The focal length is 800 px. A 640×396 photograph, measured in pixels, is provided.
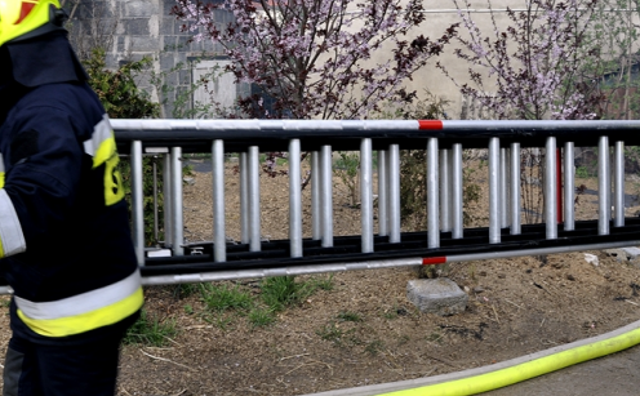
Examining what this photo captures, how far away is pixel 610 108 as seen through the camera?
1240 cm

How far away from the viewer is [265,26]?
5952 mm

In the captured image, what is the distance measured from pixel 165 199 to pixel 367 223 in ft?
3.14

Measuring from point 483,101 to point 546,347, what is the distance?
3119 mm

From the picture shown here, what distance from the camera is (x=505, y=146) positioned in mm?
4213

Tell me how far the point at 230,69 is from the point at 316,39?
827mm

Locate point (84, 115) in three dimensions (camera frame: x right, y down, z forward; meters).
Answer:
(-0.74, -0.26, 2.52)

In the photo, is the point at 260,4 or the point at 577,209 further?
the point at 577,209

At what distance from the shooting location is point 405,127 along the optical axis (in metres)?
3.75

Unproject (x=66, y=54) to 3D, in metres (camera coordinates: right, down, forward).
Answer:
(-0.83, -0.47, 2.62)

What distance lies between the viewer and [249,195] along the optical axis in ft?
12.1

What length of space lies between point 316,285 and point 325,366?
48.4 inches

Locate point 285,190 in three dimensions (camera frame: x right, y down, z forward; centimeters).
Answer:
(-39, -9, 904)

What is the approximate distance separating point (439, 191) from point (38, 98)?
2.40 m

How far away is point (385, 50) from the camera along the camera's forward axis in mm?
15375

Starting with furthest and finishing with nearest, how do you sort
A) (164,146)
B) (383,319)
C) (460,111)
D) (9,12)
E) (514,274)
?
(460,111) > (514,274) > (383,319) > (164,146) > (9,12)

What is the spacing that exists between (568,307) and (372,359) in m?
2.02

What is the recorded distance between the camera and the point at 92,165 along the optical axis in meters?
2.55

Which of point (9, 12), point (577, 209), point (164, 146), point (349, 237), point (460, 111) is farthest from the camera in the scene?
point (460, 111)

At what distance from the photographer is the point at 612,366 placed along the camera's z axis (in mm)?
4900

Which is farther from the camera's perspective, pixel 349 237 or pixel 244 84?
pixel 244 84

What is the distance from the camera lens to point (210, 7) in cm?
602

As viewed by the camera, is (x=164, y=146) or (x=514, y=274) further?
(x=514, y=274)
